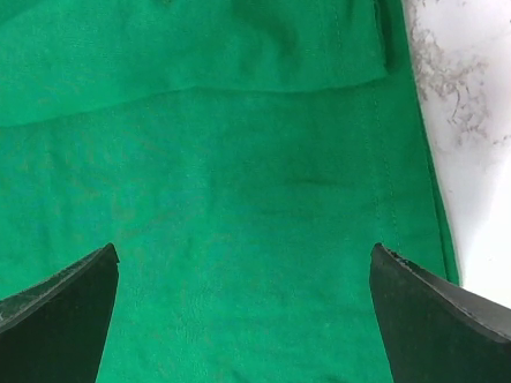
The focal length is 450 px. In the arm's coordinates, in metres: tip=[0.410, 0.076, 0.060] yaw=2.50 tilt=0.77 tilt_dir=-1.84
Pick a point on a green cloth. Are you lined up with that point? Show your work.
Green cloth: pixel (185, 92)
Going straight down, the gripper lands at: (278, 230)
Offset right in the image: about -0.040 m
Offset up in the image: about 0.057 m
Image right, in the arm's axes = (cos(yaw), sin(yaw)) = (cos(2.50), sin(2.50)) = (-0.801, 0.598)
Image up, in the arm's axes = (-sin(yaw), cos(yaw)) = (-0.598, -0.801)
Move = offset right * image right + offset up * image up = -0.040 * (-0.801, 0.598) + 0.057 * (-0.598, -0.801) = (-0.002, -0.070) m
Target = tip + move = (0.410, 0.076) + (-0.002, -0.070) = (0.408, 0.006) m
Length of the move = sqrt((-0.002)^2 + (-0.070)^2) = 0.070 m
Lined up (within 0.02 m)? 0.070 >= 0.02, so no
